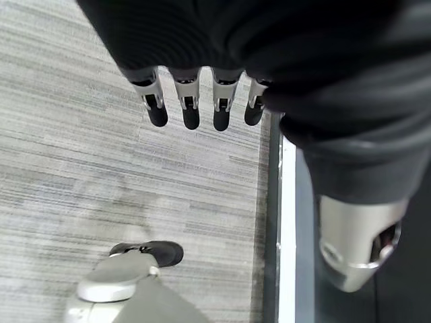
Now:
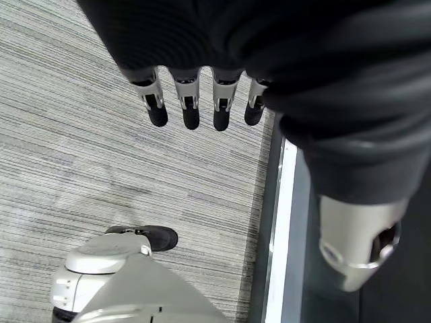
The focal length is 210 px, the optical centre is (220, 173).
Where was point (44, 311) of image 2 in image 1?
out of view
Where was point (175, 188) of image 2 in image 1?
[176, 200]
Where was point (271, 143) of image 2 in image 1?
[269, 144]
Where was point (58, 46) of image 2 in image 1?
[50, 73]
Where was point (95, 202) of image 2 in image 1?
[98, 222]
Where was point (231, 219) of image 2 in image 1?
[236, 226]
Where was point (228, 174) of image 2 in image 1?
[229, 181]
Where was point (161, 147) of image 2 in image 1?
[159, 161]
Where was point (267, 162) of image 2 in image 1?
[267, 164]
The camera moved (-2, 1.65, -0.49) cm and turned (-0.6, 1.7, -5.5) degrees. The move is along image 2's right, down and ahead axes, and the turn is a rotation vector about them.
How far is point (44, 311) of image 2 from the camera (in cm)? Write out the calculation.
Match in image 1: out of view, so can't triangulate
Estimated depth ≈ 45.1 cm
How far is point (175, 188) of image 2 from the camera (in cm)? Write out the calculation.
Match in image 1: (176, 200)
Lens distortion: small
Corrected for the turn = (176, 200) rotated by (0.6, -1.7, 5.5) degrees = (167, 193)
Parallax in x = 167 − 175 = -8 px, too small to triangulate
Estimated depth ≈ 62.2 cm
